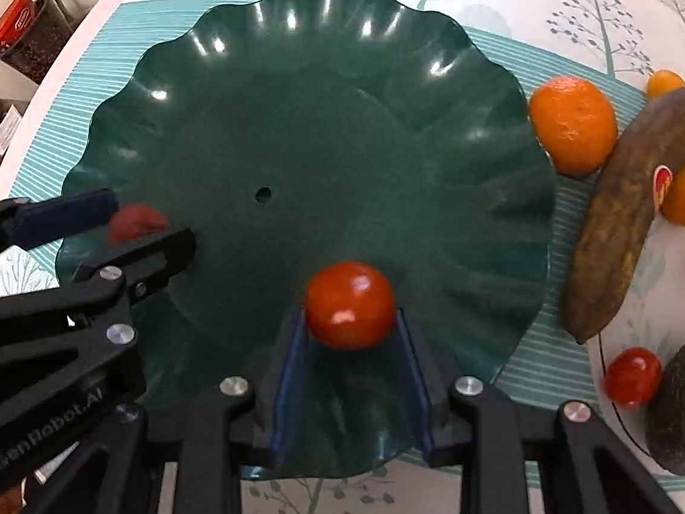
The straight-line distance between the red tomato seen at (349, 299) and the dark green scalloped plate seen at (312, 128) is 0.094 metres.
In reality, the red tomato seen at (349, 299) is 0.028 metres wide.
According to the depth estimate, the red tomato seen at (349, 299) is 0.109 metres from the camera.
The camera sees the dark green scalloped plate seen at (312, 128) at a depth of 0.172 metres.
